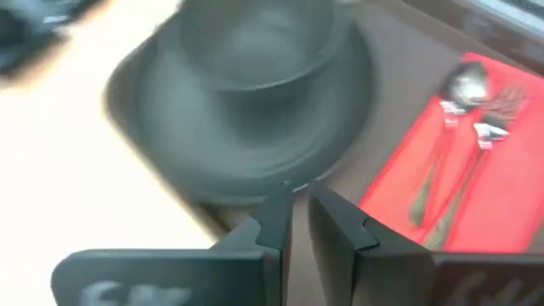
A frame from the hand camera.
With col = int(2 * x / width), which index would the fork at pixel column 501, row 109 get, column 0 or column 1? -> column 1
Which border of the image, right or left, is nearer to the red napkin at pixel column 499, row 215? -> right
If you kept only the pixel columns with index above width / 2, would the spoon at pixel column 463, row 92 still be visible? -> yes
